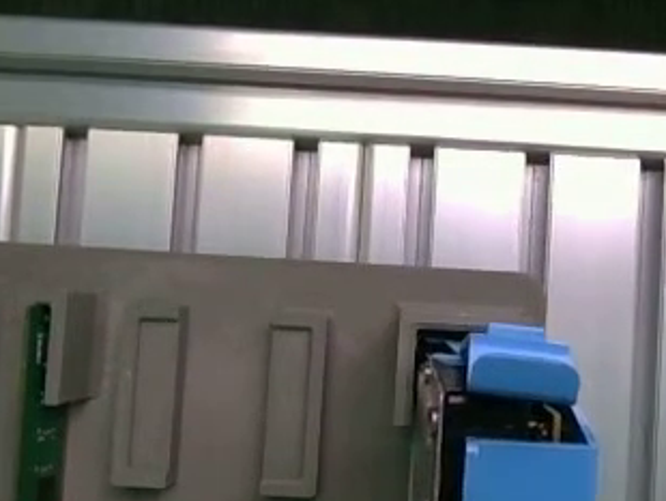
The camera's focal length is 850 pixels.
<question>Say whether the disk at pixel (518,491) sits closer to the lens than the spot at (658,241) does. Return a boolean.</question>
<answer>true</answer>
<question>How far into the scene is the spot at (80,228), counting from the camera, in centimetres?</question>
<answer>Roughly 30.0 cm.</answer>
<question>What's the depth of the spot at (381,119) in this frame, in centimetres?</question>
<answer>The depth is 29.2 cm.</answer>
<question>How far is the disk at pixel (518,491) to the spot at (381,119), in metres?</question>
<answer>Approximately 0.187 m.</answer>
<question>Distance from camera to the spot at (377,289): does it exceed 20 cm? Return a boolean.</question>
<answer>true</answer>
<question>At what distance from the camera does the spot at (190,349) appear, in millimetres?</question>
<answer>Roughly 283 mm.</answer>
